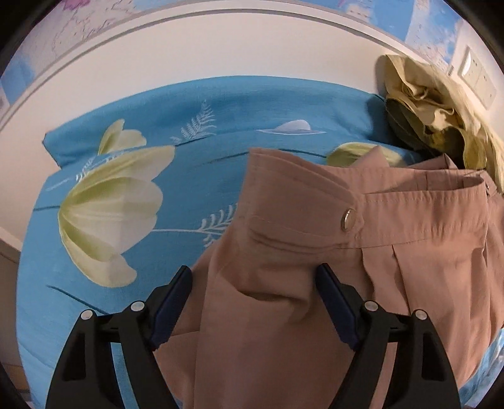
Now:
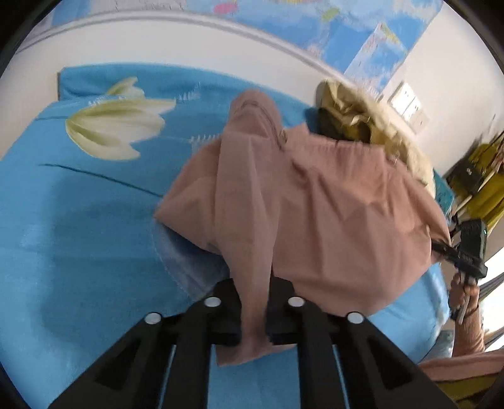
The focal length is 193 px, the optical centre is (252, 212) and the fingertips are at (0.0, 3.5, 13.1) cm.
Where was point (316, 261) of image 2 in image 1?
out of view
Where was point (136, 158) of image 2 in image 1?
[132, 280]
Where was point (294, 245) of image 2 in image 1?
out of view
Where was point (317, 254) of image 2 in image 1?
out of view
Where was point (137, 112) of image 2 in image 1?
[125, 184]
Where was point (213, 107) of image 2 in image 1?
[230, 141]
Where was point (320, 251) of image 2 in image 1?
out of view
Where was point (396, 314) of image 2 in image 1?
out of view
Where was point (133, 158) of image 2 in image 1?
[128, 282]
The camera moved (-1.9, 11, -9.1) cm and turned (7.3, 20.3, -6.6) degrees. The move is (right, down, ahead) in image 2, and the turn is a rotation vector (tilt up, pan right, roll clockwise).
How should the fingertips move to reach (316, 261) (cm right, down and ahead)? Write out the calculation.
In image 1: out of view, so can't triangulate
Depth by eye ≈ 13.6 cm
Right of the camera ≈ 4.8 cm
Down from the camera ≈ 3.7 cm
From the fingertips = (right, down, depth) − fingertips = (4.8, 3.7, 13.6) − (0.0, 3.5, 13.1) = (4.8, 0.2, 0.5) cm
Between the fingers? maybe
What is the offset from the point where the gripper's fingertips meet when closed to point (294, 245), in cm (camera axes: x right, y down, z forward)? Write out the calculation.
In image 1: out of view, so can't triangulate
Depth by eye ≈ 13.9 cm
Right of the camera = (x − centre x) × depth / focal length = (294 − 252) × 13.9 / 193 = 3.0 cm
Down from the camera = (y − centre y) × depth / focal length = (245 − 212) × 13.9 / 193 = 2.4 cm
From the fingertips = (right, down, depth) − fingertips = (3.0, 2.4, 13.9) − (0.0, 3.5, 13.1) = (3.0, -1.1, 0.8) cm
Between the fingers? maybe
